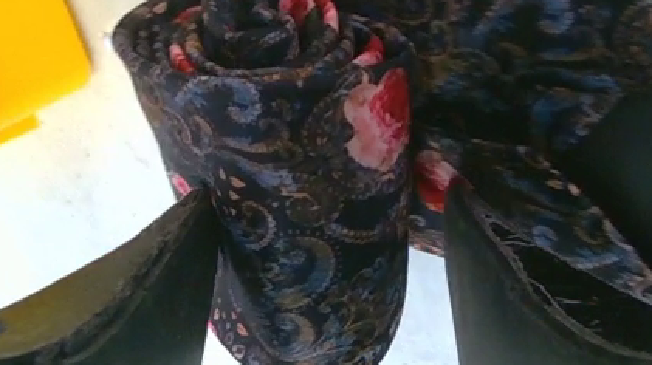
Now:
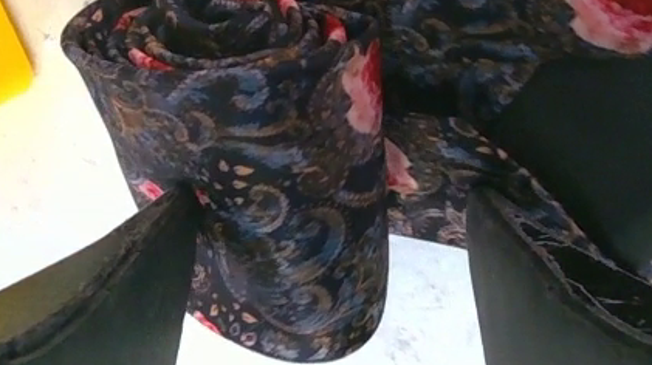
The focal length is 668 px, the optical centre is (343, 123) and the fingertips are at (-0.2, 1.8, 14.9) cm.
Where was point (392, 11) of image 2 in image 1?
[461, 32]
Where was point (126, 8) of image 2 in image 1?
[189, 3]
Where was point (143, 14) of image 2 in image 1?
[196, 12]
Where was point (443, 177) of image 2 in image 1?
[506, 209]
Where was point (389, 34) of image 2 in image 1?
[456, 56]
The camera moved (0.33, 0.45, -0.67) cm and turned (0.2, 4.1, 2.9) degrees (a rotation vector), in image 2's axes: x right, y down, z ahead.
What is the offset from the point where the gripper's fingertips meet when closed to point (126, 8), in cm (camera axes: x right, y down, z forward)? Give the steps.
In image 1: (189, 3)
Lens distortion: small
Without the rotation = (189, 3) rotated by (-0.2, -4.1, -2.9) degrees = (132, 12)
Parallax in x = 132 − 126 = 6 px, too small to triangulate
Depth by eye ≈ 13.7 cm
Right of the camera = (x − centre x) × depth ÷ focal length = (126 − 343) × 13.7 ÷ 668 = -4.5 cm
Down from the camera = (y − centre y) × depth ÷ focal length = (8 − 123) × 13.7 ÷ 668 = -2.4 cm
Offset = (right, down, depth) − fingertips = (-4.5, -2.4, 13.7) − (-0.2, 1.8, 14.9) = (-4.3, -4.2, -1.2) cm
Is that point where the fingertips would close? no
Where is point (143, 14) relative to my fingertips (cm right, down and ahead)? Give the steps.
In image 1: (196, 12)
Lens distortion: small
Without the rotation = (196, 12) rotated by (-0.2, -4.1, -2.9) degrees = (140, 21)
Parallax in y = 21 − 14 = 7 px, too small to triangulate
Depth by eye ≈ 13.4 cm
Right of the camera = (x − centre x) × depth ÷ focal length = (143 − 343) × 13.4 ÷ 668 = -4.0 cm
Down from the camera = (y − centre y) × depth ÷ focal length = (14 − 123) × 13.4 ÷ 668 = -2.2 cm
Offset = (right, down, depth) − fingertips = (-4.0, -2.2, 13.4) − (-0.2, 1.8, 14.9) = (-3.8, -4.0, -1.5) cm
Is that point where the fingertips would close? no
